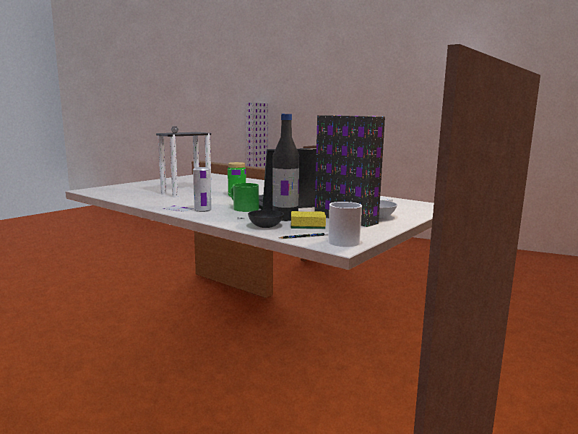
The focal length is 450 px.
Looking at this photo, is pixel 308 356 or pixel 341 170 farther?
pixel 308 356

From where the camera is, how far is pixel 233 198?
1483mm

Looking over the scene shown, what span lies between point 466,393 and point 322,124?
2.712 feet

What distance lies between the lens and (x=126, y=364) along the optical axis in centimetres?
212.8

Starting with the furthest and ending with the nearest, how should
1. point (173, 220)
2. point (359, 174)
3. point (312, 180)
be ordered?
point (312, 180)
point (173, 220)
point (359, 174)

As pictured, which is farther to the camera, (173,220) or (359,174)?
(173,220)

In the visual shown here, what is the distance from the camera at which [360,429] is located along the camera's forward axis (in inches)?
67.43

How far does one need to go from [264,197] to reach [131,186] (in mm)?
709

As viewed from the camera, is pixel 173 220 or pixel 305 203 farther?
pixel 305 203

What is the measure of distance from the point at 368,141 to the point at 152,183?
1.08 m

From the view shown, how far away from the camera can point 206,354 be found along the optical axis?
2.23m

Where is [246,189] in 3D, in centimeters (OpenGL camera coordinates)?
(-13.3, 8.6, -139.4)

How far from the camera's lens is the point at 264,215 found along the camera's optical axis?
1.28 m

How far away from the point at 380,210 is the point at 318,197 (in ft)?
0.62

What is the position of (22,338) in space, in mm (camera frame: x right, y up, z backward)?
(-1388, -635, -2348)

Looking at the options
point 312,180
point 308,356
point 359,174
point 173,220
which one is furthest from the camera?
point 308,356

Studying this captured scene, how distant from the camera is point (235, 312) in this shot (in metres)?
2.69

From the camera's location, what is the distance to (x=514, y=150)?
47.41 inches

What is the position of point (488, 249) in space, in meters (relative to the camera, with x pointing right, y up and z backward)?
(0.504, -0.083, -1.141)

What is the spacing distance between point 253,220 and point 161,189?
61.5 centimetres

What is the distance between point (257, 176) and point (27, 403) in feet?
5.32

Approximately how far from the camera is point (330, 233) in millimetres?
1075

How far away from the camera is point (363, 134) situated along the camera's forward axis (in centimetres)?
120.2
